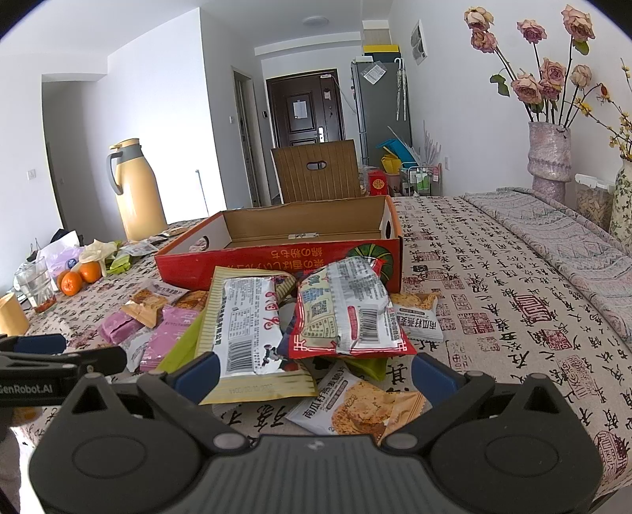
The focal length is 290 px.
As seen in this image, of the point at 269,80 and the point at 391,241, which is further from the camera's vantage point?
the point at 269,80

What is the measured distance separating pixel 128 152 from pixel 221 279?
67.6 centimetres

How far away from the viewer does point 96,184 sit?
2.81 metres

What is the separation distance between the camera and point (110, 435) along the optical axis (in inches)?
1.84

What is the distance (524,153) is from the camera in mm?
806

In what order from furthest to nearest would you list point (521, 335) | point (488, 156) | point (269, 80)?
point (269, 80) → point (488, 156) → point (521, 335)

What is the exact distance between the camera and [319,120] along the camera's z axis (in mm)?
4298

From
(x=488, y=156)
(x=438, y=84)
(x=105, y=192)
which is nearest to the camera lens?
(x=488, y=156)

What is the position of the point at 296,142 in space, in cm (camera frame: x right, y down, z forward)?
(-35.5, -238.7, 448.3)

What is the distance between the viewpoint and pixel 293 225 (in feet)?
1.81

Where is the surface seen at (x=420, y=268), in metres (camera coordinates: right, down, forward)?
(0.142, -0.024, 0.390)

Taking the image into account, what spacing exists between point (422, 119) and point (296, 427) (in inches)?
107.29

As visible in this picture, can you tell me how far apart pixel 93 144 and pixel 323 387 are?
4087 mm

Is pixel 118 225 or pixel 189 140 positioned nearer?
pixel 189 140

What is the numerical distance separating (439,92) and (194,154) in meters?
2.35

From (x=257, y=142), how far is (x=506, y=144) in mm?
3610

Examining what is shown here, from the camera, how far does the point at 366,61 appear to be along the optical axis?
7.906ft

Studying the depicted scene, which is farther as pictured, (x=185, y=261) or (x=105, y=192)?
(x=105, y=192)

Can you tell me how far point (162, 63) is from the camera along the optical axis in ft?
6.94

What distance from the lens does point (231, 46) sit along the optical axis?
2.69m

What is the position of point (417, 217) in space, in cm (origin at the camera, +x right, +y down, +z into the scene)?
(21.6, -14.8, 59.9)

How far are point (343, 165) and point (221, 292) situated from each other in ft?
3.85

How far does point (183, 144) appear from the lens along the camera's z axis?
257.1 cm
